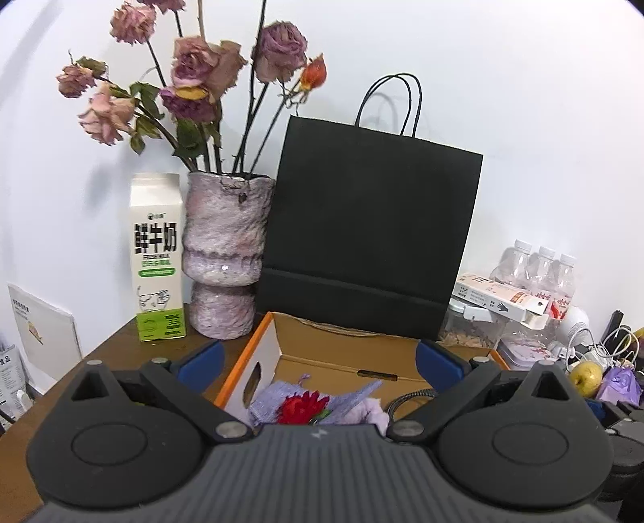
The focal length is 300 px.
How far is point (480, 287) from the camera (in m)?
0.392
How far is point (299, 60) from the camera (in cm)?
25.4
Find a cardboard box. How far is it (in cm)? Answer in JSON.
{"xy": [510, 302], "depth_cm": 34.6}
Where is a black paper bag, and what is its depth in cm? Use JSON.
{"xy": [370, 217], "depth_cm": 36.0}
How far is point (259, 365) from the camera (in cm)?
32.3
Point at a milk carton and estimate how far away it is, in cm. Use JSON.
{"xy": [155, 195], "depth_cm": 33.7}
